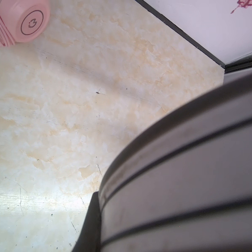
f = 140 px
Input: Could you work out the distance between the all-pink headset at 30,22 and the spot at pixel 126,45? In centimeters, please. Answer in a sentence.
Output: The all-pink headset at 30,22 and the spot at pixel 126,45 are 25.6 centimeters apart.
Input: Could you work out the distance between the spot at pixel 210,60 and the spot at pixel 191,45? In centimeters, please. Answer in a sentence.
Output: The spot at pixel 210,60 and the spot at pixel 191,45 are 13.2 centimeters apart.
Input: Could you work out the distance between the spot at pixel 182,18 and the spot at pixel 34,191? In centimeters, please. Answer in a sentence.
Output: The spot at pixel 182,18 and the spot at pixel 34,191 are 67.9 centimeters apart.
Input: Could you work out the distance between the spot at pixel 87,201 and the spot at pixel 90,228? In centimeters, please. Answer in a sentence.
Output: The spot at pixel 87,201 and the spot at pixel 90,228 are 33.2 centimeters apart.
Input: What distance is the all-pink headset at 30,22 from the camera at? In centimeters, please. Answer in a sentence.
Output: The z-distance from the camera to the all-pink headset at 30,22 is 22.2 centimeters.
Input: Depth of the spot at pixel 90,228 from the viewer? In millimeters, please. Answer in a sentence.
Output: The distance from the camera to the spot at pixel 90,228 is 68 millimeters.
